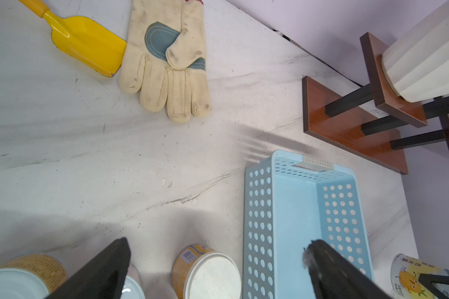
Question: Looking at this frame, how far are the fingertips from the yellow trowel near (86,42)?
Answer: About 31.9 centimetres

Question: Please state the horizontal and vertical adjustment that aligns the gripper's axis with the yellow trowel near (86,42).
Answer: Left by 19.2 centimetres and up by 9.1 centimetres

